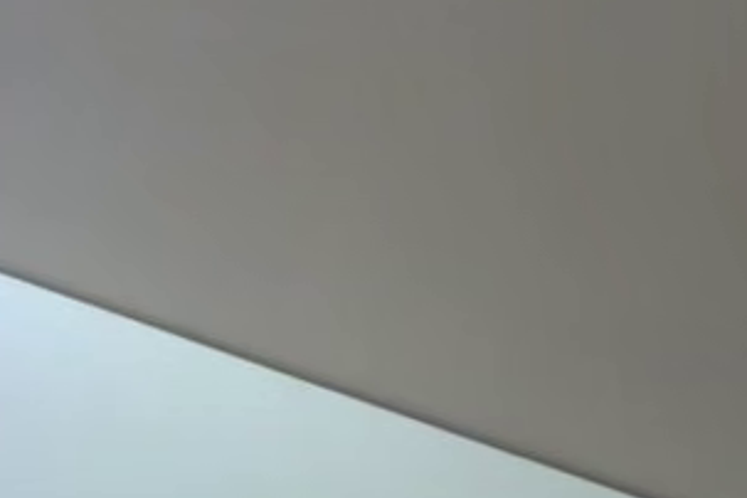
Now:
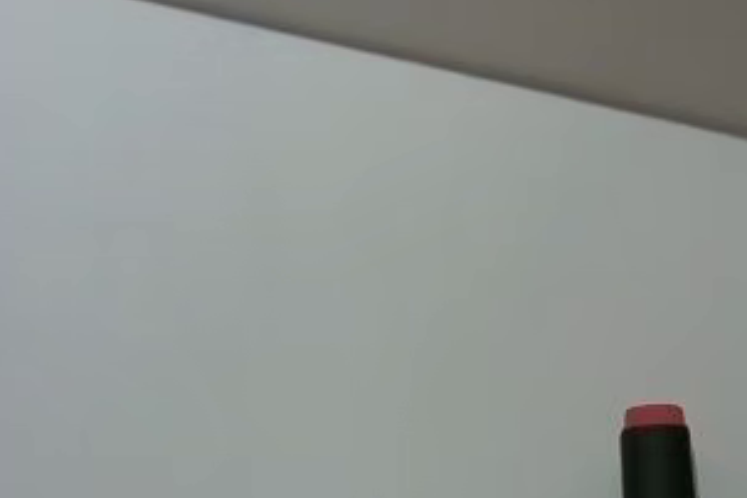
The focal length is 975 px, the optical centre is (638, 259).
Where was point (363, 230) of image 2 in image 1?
out of view
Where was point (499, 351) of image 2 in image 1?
out of view
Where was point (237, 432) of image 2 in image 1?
out of view
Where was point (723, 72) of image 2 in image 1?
[595, 439]
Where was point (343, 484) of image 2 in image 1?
out of view
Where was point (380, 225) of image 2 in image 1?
out of view
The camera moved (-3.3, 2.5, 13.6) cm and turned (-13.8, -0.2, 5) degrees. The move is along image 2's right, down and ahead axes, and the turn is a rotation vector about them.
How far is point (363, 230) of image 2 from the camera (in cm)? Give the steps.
Match in image 1: out of view, so can't triangulate
Depth: about 24.1 cm
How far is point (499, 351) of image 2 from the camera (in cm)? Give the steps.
Match in image 1: out of view, so can't triangulate
Depth: about 22.6 cm
